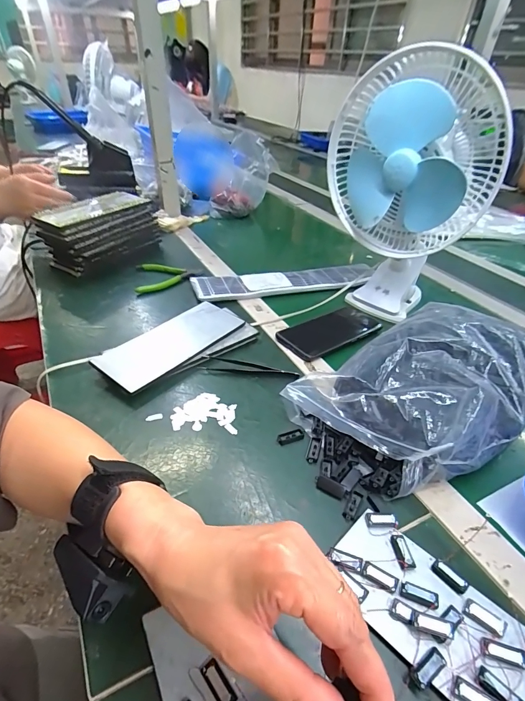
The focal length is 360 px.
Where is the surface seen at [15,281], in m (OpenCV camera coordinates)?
(-0.657, -0.171, 0.979)

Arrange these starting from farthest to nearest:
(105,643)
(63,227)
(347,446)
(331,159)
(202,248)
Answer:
(202,248)
(63,227)
(331,159)
(347,446)
(105,643)

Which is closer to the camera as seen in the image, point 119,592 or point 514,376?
point 119,592

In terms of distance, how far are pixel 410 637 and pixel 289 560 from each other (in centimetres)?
15.9

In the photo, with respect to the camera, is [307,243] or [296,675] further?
[307,243]

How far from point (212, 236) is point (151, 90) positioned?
1.011 feet

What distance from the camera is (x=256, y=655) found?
146 mm

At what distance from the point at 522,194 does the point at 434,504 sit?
1307mm

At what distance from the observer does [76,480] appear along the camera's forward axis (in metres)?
0.263

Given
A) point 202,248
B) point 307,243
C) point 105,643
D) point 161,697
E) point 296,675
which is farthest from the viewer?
point 307,243

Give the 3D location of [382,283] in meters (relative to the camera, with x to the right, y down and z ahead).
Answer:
(0.200, -0.105, 0.616)

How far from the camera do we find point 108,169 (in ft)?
2.655

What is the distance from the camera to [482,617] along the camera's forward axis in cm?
23.7

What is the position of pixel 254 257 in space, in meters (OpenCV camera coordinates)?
(-0.021, -0.233, 0.985)

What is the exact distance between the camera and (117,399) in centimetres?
41.5

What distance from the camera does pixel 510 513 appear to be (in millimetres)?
321

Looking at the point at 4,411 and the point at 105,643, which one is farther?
the point at 4,411

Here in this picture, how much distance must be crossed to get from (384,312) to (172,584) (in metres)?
0.528

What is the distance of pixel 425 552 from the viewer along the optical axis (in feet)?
0.919

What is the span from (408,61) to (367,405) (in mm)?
396

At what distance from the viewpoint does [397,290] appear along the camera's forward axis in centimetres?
60.4

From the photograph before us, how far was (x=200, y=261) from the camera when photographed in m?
0.747

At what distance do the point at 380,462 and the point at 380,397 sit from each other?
0.221ft
